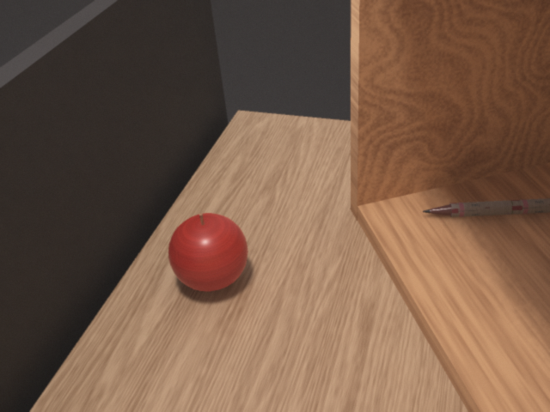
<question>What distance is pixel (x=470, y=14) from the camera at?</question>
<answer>The depth is 45.5 centimetres.</answer>
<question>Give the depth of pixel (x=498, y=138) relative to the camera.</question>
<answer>Approximately 53.7 centimetres.</answer>
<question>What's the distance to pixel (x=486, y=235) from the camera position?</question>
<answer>It's roughly 50.0 centimetres from the lens.</answer>
